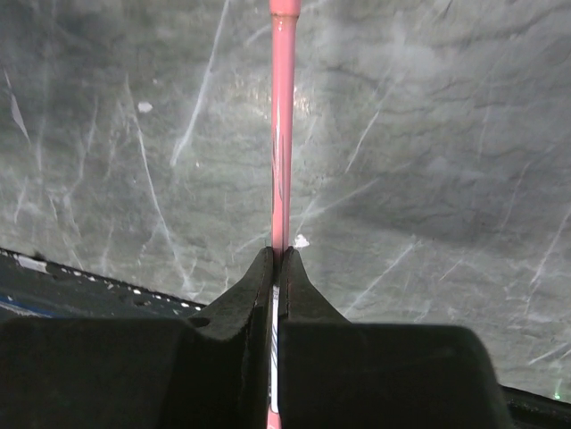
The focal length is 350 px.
### Along the viewing direction, how far away is the spot at pixel [212, 130]?
172 millimetres.

### Which object has the greater depth, the spot at pixel [339, 255] or the spot at pixel [51, 197]?
The spot at pixel [51, 197].

### What depth would a depth sensor at the camera report for the spot at pixel [61, 65]?
176 millimetres.

### Which has the larger depth value, the spot at pixel [428, 242] or the spot at pixel [258, 29]?
The spot at pixel [428, 242].

